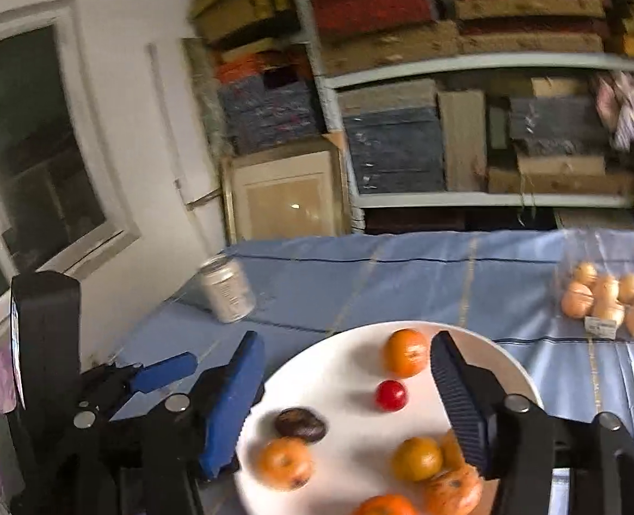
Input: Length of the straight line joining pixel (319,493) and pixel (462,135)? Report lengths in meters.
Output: 1.22 m
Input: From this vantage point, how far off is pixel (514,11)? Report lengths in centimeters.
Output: 72 cm
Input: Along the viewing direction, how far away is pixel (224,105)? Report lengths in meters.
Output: 1.56 m
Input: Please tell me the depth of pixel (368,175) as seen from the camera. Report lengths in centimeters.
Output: 135 cm
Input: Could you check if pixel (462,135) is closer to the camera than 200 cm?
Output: Yes
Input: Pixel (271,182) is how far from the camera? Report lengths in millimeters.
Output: 1437 mm
